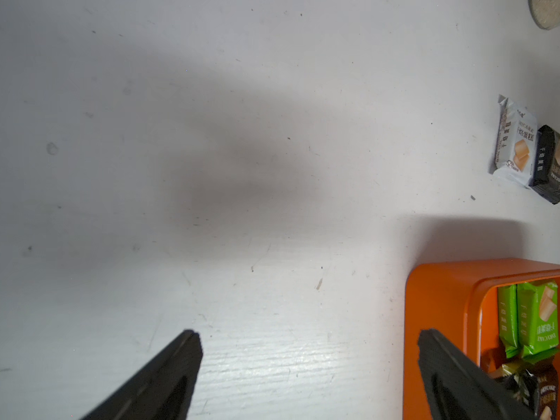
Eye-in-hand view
**With the least rotation, the arm should get the white packet at x=516, y=137 off the edge of the image. Should the camera yaw right or left?**
left

**If the image were rotated a full 360 degrees, which side would the white packet at x=516, y=137 be on, right or left?**
right

**After a quarter turn to the right, which edge would the black packet at x=551, y=162 be closer to, the top or bottom?**
bottom

